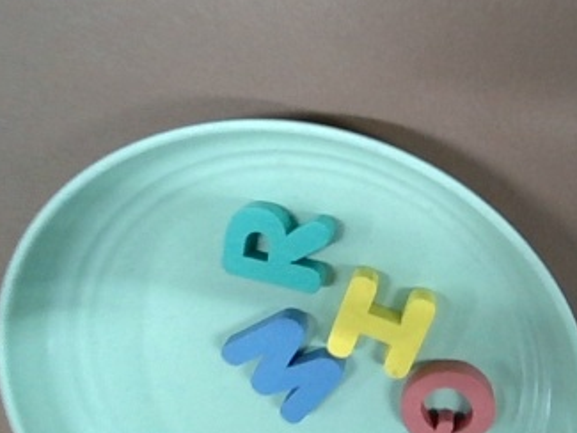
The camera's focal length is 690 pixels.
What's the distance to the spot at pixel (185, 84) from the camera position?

It's roughly 0.226 meters from the lens.

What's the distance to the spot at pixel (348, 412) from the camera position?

It's roughly 0.249 meters from the lens.

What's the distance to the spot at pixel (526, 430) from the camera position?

It's roughly 0.229 meters from the lens.

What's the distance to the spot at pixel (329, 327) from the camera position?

It's roughly 0.239 meters from the lens.

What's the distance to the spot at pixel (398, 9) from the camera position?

It's roughly 0.201 meters from the lens.

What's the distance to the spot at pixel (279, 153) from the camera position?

It's roughly 0.216 meters from the lens.

